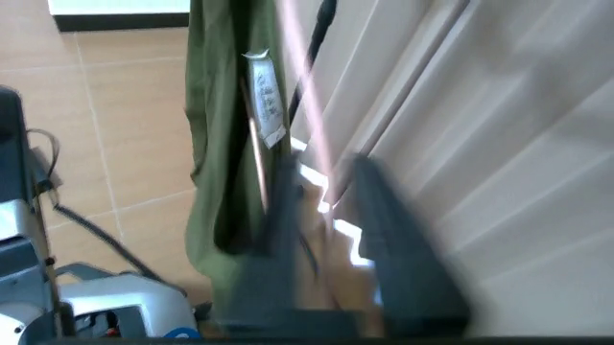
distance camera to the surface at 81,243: 100.7 centimetres.
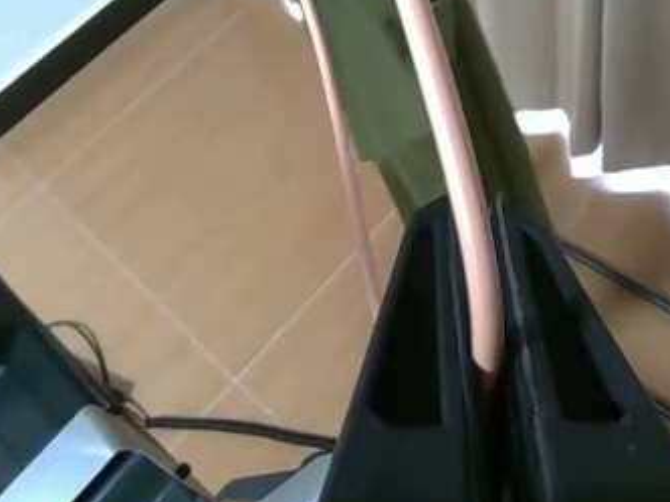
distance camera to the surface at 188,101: 161.2 centimetres.
